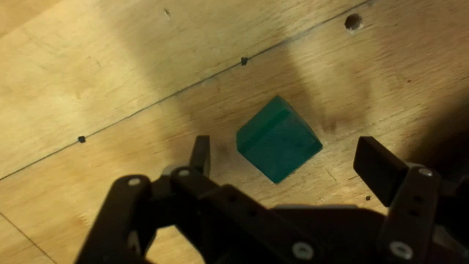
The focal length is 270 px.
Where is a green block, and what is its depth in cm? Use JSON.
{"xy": [279, 143], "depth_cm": 15.5}
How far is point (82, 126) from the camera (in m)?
0.192
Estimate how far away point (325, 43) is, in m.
0.169
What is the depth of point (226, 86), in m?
0.180
